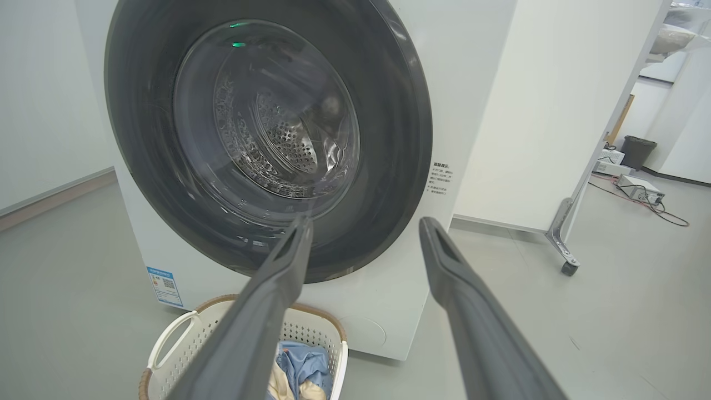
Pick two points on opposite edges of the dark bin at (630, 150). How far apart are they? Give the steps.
Real size ~ 23.3 cm
Opposite edges: (621, 147), (647, 157)
Size in pixels = sqrt((647 - 621)**2 + (157 - 147)**2) = 28 px
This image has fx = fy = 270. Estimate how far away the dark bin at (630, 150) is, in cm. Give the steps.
Depth = focal length * real size / size in pixels = 270 * 23.3 / 28 = 224.7 cm
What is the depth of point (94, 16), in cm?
33.0
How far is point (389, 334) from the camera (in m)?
0.529
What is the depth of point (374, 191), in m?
0.370
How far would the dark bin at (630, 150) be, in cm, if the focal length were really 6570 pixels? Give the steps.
Depth = focal length * real size / size in pixels = 6570 * 23.3 / 28 = 5467.2 cm
